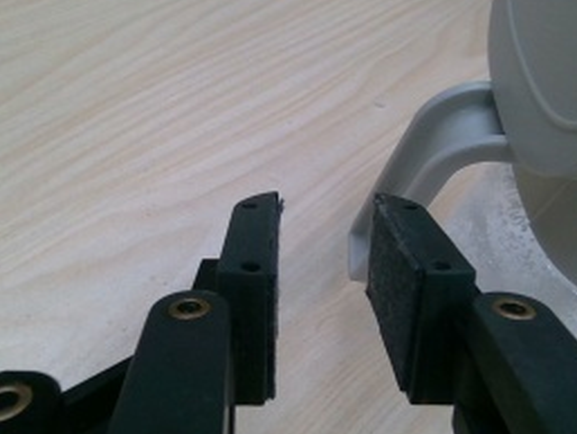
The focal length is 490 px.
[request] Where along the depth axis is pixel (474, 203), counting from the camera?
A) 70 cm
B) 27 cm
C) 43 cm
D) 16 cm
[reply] D
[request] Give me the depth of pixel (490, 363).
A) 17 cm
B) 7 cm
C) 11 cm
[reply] B
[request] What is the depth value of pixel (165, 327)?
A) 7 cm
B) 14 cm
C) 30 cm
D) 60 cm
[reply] A
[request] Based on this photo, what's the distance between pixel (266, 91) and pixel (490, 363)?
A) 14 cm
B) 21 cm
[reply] B
